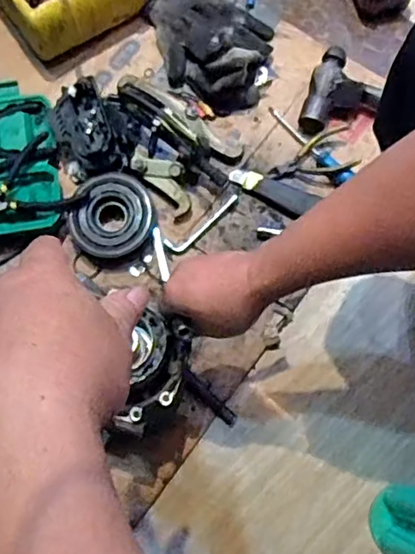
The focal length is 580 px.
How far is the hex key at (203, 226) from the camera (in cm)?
77.1
